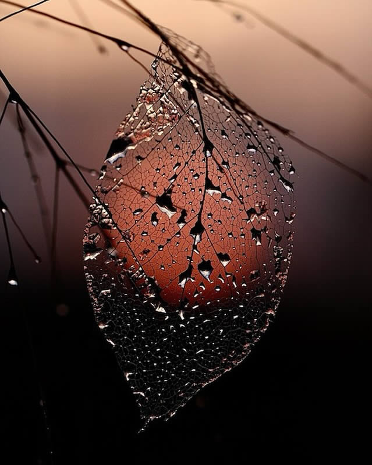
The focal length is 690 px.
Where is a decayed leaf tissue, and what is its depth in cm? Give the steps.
Location: (188, 233)
Opposite edges: (168, 416), (200, 50)
Span in the image = sqrt((200 - 168)**2 + (416 - 50)**2) = 367 px
Real span ~ 5.0 cm
Depth = focal length * real span / span in the image = 690 * 5.0 / 367 = 9.4 cm
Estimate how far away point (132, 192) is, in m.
0.09
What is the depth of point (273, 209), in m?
0.10
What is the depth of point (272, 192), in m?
0.10
